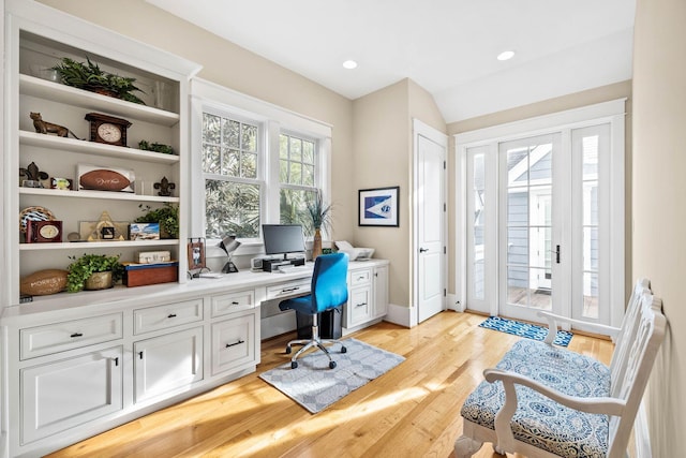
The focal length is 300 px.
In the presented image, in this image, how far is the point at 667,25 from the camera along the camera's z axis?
110cm

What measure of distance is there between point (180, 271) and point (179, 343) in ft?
1.69

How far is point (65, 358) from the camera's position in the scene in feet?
5.44

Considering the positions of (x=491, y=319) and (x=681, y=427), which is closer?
(x=681, y=427)

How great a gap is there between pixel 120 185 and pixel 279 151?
5.18 feet

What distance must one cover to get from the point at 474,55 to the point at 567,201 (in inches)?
76.2

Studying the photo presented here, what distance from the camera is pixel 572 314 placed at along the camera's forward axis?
11.3 ft

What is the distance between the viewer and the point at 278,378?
240 centimetres

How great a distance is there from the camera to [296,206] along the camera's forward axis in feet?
12.0

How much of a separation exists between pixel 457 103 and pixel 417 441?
12.6 feet

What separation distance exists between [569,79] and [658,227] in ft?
9.28

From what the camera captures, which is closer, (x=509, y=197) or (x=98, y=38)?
(x=98, y=38)

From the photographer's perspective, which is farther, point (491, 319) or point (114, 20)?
point (491, 319)

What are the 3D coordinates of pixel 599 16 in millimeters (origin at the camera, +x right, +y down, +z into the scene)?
(2163, -1788, 2533)

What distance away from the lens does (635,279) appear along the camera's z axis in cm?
242

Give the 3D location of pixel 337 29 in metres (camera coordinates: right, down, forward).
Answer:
(-0.05, -1.81, 2.73)

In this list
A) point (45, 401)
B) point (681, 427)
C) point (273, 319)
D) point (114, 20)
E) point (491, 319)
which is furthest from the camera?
point (491, 319)

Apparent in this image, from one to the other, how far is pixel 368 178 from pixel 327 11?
1.94 meters

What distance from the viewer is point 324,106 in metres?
3.82

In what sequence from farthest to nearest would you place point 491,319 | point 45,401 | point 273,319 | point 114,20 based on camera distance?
1. point 491,319
2. point 273,319
3. point 114,20
4. point 45,401

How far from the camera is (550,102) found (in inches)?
139

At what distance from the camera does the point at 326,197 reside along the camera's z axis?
3.82 meters

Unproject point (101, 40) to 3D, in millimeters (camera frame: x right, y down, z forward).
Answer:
(-1529, -1193, 1902)
